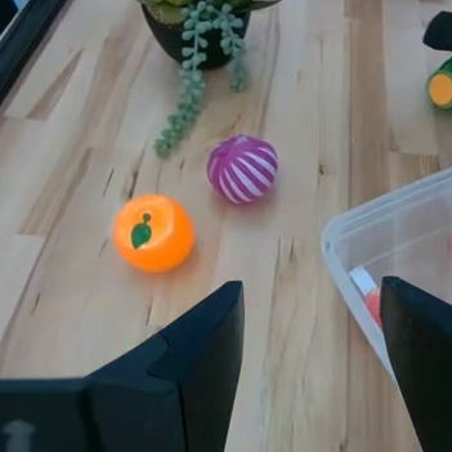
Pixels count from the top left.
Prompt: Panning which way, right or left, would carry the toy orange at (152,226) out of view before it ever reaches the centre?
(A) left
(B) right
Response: B

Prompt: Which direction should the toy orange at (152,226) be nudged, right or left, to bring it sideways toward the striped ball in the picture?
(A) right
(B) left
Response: A

